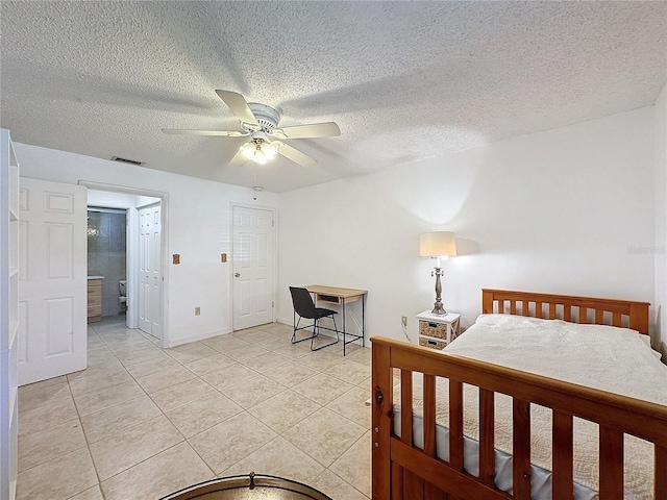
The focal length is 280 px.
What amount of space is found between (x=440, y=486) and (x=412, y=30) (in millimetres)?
1945

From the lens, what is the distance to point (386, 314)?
349cm

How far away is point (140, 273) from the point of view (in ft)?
14.3

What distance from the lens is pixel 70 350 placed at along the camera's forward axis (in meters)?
2.82

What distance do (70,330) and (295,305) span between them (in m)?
2.30

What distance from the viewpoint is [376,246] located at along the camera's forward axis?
361 cm

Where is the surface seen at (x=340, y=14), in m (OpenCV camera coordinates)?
(0.03, -1.03, 1.22)

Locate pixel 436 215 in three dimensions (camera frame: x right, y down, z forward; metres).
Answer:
(1.13, -0.38, 3.09)

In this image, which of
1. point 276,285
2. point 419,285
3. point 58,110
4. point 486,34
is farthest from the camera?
point 276,285

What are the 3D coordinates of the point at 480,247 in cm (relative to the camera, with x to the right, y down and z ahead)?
(146, -3, 277)

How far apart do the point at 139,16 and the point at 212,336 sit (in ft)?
12.1

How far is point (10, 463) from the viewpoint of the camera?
1.30m

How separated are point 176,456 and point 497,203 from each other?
3192 millimetres

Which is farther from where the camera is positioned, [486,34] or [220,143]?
[220,143]

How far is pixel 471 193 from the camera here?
2.84m

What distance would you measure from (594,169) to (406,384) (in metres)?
2.38

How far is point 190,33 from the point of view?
1328 mm

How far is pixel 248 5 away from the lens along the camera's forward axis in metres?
1.18

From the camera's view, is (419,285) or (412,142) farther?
(419,285)

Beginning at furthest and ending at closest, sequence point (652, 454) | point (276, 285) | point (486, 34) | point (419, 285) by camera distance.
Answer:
point (276, 285) > point (419, 285) > point (486, 34) > point (652, 454)

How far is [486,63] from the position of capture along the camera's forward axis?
1530 mm

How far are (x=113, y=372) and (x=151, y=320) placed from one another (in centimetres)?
132

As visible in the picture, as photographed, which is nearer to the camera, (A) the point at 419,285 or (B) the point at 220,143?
(B) the point at 220,143
